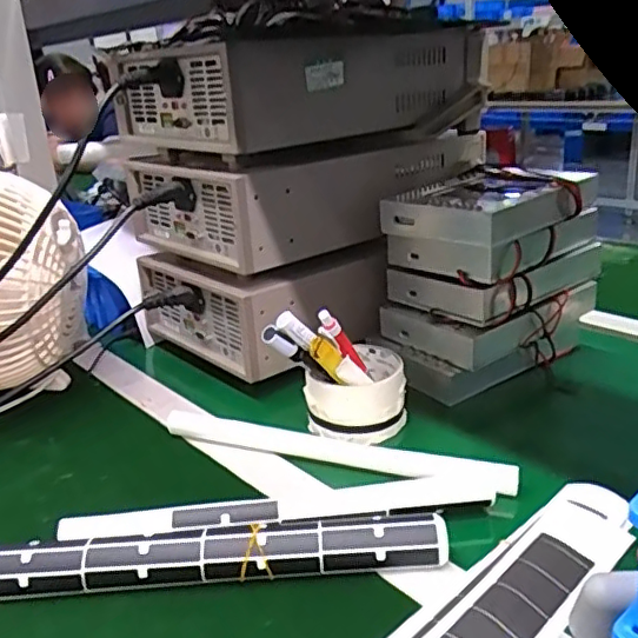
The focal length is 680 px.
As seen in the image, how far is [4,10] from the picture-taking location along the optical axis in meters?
0.714

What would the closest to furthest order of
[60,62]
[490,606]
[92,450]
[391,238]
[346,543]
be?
[490,606]
[346,543]
[92,450]
[391,238]
[60,62]

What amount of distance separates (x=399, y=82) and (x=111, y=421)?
0.433 m

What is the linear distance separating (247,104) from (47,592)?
0.391m

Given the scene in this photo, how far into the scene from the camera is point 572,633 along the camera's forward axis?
1.218 ft

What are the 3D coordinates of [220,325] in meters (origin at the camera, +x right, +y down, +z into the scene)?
(-0.101, 0.007, 0.697)

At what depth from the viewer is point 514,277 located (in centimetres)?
62.4

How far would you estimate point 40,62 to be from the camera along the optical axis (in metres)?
2.240

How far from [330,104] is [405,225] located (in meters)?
0.132

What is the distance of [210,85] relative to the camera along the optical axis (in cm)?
60.3

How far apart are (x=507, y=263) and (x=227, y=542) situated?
35.0 cm

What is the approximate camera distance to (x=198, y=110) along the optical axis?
0.630 metres

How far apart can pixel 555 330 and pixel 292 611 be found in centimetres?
40.9

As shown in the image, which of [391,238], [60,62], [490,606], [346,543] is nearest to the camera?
[490,606]

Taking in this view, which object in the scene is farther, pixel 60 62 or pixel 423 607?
pixel 60 62

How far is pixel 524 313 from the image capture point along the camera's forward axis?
2.106 ft

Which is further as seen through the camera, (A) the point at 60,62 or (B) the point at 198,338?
(A) the point at 60,62

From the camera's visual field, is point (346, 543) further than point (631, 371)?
No

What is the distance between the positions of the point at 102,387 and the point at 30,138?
29.8 cm

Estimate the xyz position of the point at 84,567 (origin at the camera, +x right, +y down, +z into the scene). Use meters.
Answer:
(-0.145, 0.154, 0.421)

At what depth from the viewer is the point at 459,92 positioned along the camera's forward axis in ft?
2.405

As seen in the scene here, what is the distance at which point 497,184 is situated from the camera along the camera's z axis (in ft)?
2.469

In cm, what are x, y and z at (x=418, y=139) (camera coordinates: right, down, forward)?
(10.4, -18.7, 70.8)
